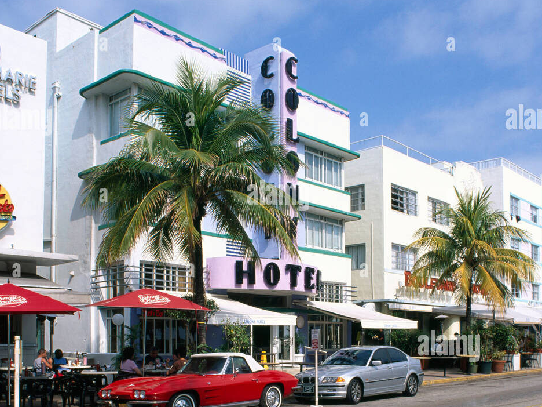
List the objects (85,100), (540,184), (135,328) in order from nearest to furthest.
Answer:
(135,328), (85,100), (540,184)

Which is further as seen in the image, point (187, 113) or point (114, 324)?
point (114, 324)

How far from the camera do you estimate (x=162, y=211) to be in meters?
16.3

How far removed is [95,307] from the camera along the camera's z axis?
21.9m

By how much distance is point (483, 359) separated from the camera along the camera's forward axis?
96.1 feet

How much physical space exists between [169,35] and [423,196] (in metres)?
19.0

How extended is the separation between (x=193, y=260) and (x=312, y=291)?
1029 centimetres

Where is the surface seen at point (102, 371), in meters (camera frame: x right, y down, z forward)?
(-4.19, 4.18, 15.72)

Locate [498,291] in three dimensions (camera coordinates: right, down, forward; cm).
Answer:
(989, 383, 2730)

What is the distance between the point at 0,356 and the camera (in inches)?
697

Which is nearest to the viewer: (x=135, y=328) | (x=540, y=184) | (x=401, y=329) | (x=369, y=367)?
(x=369, y=367)

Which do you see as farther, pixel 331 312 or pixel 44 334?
pixel 331 312

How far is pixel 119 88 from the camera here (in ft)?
76.4

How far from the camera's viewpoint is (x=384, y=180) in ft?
110

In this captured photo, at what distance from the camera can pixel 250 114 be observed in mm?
16804

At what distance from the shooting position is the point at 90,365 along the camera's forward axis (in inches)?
726

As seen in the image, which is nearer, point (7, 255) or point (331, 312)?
point (7, 255)

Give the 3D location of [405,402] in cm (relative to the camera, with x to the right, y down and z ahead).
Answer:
(349, 518, 1631)

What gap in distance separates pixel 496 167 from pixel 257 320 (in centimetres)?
3231

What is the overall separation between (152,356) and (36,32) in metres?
18.7

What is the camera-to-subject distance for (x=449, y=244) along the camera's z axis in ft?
93.4

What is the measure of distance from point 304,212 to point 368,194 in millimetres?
6976

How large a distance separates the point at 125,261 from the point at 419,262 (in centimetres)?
1462
